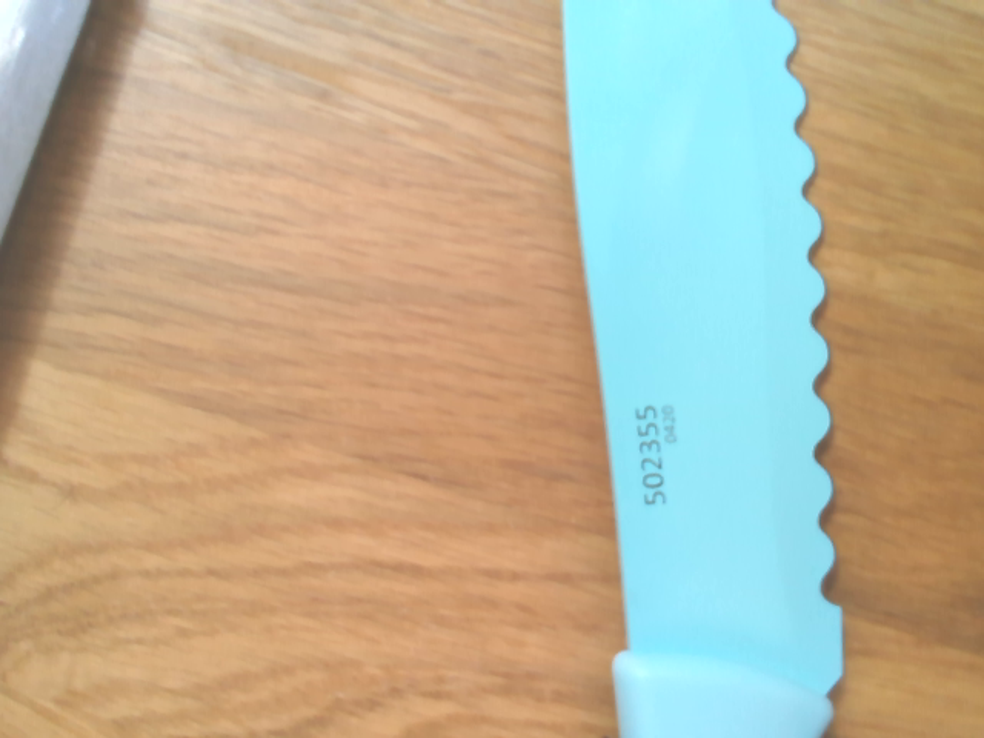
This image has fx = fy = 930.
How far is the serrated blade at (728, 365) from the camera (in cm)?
14.4
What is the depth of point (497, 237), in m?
0.145
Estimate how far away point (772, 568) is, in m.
0.141
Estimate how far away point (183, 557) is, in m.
0.143
